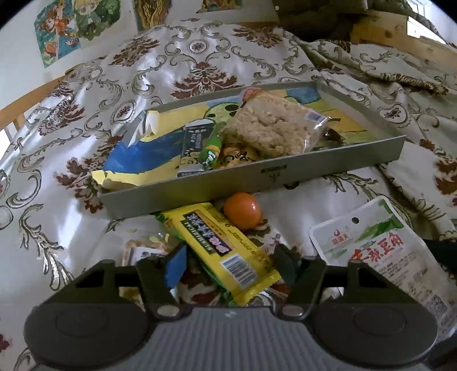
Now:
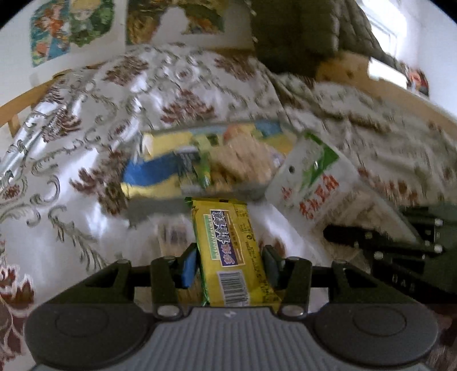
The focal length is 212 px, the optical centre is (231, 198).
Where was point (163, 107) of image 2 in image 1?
[175, 82]
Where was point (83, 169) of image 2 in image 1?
[73, 159]
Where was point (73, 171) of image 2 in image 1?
[60, 163]
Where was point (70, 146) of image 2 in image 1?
[66, 136]
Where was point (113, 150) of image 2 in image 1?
[112, 134]
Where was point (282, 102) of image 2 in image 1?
[317, 67]
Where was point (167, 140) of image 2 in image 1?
[176, 115]
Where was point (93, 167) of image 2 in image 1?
[86, 156]
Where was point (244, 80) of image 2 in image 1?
[269, 46]
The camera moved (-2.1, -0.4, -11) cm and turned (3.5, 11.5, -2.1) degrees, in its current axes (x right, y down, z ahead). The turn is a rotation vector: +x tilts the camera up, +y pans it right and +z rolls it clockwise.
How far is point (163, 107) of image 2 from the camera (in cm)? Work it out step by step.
Same point in image 1: (175, 82)
Lens distortion: too large to triangulate
Estimated depth ≈ 53.3 cm
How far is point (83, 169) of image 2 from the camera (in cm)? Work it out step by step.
Same point in image 1: (73, 159)
Lens distortion: too large to triangulate
Estimated depth ≈ 32.5 cm
